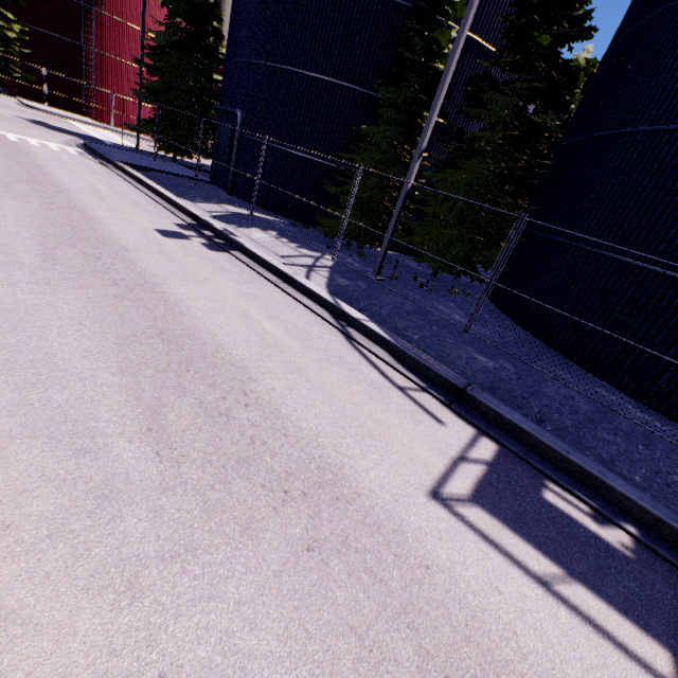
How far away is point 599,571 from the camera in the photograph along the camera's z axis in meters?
3.59

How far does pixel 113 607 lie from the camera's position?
7.13 ft

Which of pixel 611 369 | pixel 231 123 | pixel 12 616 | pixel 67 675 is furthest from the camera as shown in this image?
pixel 231 123

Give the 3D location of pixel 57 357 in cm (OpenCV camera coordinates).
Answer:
(-329, 22, 397)

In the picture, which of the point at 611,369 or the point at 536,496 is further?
the point at 611,369

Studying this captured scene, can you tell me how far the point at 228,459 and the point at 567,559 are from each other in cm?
372

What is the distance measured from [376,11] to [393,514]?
1784cm

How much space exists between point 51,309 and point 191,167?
74.1 feet

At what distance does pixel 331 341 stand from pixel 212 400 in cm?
286

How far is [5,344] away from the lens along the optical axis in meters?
3.90

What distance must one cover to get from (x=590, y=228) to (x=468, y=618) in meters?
10.9

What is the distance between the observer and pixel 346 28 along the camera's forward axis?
45.3ft

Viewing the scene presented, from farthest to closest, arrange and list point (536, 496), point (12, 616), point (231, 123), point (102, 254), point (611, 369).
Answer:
point (231, 123) > point (611, 369) > point (102, 254) > point (536, 496) > point (12, 616)

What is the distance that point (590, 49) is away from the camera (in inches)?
907

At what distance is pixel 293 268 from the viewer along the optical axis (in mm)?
10617

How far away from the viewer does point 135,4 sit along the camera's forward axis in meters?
32.4

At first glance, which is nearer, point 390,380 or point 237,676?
point 237,676

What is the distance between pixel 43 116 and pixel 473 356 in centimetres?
3618

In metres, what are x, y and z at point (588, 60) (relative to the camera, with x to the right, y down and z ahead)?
(16.52, -18.42, 22.45)

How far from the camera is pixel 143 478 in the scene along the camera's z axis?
9.80 feet

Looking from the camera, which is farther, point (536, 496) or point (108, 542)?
point (536, 496)

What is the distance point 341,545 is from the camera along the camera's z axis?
118 inches

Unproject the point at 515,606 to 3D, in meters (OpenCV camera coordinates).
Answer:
(1.55, 2.35, 2.98)
